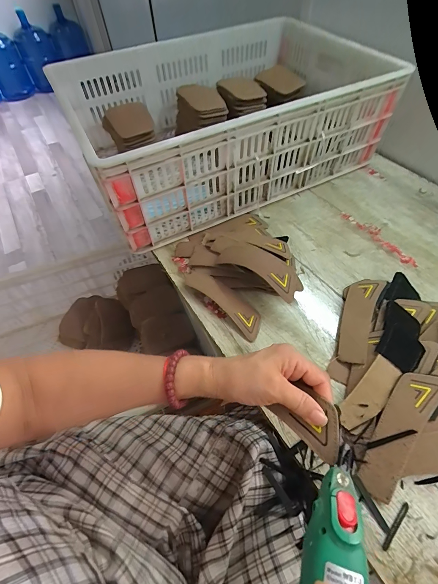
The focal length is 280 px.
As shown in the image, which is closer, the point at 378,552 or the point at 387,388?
the point at 378,552

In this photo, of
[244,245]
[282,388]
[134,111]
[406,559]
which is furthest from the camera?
[134,111]

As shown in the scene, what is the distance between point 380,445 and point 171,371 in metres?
0.256

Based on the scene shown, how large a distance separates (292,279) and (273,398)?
21.6cm

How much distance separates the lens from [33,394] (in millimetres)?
265

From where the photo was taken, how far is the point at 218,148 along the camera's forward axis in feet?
1.501

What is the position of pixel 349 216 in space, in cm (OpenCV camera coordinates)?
(27.0, -15.5, 58.4)

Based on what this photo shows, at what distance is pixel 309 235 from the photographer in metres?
0.556

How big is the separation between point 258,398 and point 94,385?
15.4cm

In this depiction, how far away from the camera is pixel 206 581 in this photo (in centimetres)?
28.3

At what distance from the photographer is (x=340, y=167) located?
2.169 ft

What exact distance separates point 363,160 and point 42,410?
775 mm

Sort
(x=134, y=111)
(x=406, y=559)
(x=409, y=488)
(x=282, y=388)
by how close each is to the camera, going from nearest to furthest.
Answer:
(x=282, y=388) → (x=406, y=559) → (x=409, y=488) → (x=134, y=111)

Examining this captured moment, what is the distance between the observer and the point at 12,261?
1.440 m

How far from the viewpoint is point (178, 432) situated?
1.234ft

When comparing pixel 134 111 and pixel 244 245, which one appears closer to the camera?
pixel 244 245

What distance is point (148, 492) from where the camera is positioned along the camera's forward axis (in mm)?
319

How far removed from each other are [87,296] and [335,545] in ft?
2.715

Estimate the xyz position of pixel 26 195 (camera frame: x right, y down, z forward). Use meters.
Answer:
(-1.306, -0.657, 1.916)

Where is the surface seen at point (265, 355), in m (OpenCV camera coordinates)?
(0.045, 0.061, 0.272)

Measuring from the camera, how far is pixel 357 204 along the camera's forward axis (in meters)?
0.612

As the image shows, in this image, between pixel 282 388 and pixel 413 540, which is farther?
pixel 413 540

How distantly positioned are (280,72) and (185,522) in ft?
3.431
